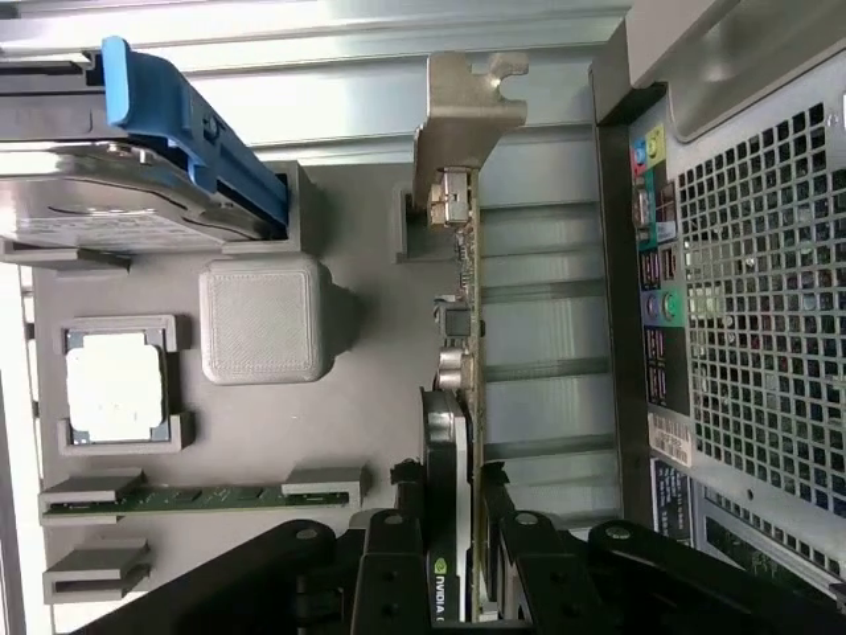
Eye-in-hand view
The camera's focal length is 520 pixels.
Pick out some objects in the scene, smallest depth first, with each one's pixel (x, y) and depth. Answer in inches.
- gray plastic holder: [101, 570], 9.2 in
- gray plastic holder: [106, 484], 9.4 in
- green RAM stick: [142, 499], 9.5 in
- gray plastic holder: [302, 480], 9.5 in

